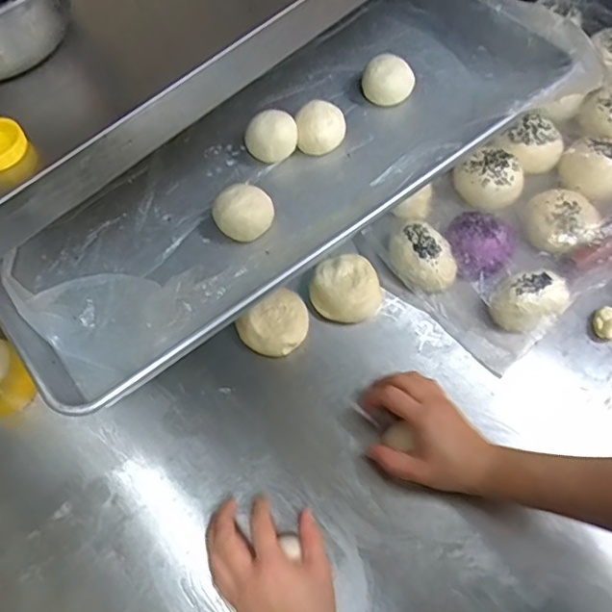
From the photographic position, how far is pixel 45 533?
1.736 ft

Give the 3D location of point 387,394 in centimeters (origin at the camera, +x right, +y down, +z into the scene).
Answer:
(7.9, 8.5, 51.9)

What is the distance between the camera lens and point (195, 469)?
54.8 centimetres

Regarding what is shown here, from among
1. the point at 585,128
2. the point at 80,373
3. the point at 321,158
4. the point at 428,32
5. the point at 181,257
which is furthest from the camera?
the point at 585,128

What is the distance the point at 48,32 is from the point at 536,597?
621mm

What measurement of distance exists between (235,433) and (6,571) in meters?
0.251

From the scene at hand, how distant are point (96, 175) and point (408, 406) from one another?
371 millimetres

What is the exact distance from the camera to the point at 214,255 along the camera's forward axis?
0.508 metres

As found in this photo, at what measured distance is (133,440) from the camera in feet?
1.828

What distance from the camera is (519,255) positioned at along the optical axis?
0.600 meters

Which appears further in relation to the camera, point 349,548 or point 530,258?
point 530,258

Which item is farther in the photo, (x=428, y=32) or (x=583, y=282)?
(x=428, y=32)

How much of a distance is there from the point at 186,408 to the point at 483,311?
34.6cm

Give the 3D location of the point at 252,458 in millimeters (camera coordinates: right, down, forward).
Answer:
(-55, 158, 553)

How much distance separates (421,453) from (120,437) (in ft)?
1.008

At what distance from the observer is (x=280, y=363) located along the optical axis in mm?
604

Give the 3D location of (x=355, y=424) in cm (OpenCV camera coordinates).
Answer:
(5.3, 12.7, 57.1)

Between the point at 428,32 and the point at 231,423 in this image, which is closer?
the point at 231,423

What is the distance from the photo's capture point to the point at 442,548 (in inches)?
19.81

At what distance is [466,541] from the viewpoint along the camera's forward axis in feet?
1.654

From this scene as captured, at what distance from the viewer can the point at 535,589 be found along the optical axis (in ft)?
1.596

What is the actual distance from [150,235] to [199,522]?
11.20 inches

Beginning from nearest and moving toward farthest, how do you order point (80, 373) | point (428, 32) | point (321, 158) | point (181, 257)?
point (80, 373)
point (181, 257)
point (321, 158)
point (428, 32)
